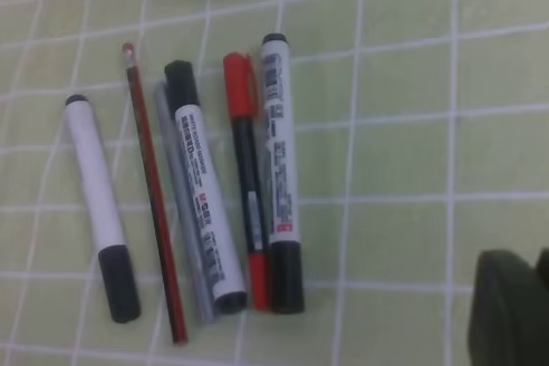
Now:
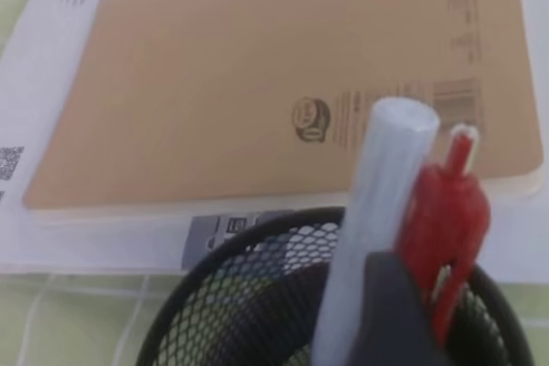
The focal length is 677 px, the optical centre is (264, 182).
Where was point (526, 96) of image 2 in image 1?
out of view
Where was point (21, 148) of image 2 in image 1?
out of view
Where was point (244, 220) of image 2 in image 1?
out of view
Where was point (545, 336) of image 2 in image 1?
out of view
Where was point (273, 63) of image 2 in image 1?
out of view
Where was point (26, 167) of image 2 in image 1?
out of view
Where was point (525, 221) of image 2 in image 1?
out of view
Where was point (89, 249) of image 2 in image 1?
out of view
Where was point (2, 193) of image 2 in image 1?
out of view
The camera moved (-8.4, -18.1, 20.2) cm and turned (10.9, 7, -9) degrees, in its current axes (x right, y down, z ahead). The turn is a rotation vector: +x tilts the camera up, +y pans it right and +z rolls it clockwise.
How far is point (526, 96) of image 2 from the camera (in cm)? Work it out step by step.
In image 1: out of view, so can't triangulate
Depth by eye ≈ 26.7 cm
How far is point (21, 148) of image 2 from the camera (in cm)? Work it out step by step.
In image 1: out of view, so can't triangulate
Depth by eye ≈ 33.7 cm
